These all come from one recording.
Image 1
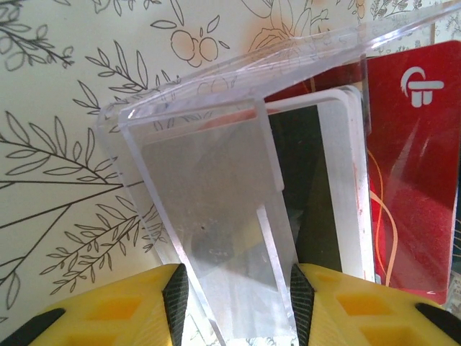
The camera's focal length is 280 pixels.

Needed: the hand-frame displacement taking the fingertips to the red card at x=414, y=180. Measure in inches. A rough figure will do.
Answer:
2in right, 1in up, 0in forward.
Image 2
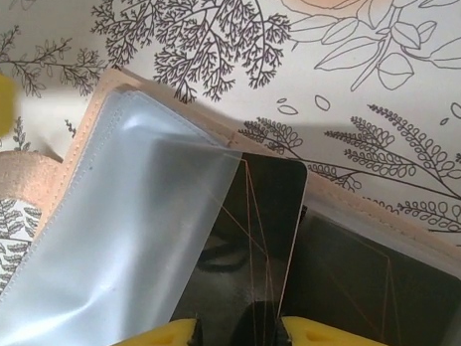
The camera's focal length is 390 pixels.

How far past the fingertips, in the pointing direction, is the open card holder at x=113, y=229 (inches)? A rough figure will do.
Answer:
About 2in.
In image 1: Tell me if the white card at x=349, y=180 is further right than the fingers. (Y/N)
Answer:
Y.
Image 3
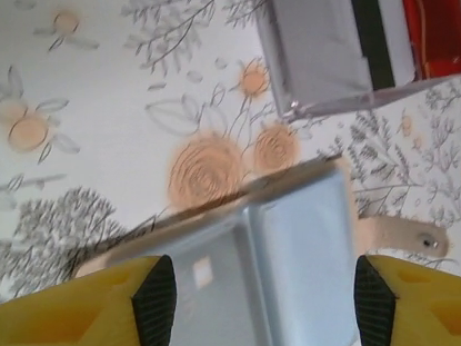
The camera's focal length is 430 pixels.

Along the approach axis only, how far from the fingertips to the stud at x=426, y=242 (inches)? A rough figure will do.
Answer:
About 4in.
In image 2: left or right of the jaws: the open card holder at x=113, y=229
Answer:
Left.
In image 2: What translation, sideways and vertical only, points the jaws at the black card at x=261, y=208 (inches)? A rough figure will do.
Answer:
0in right, 1in up.
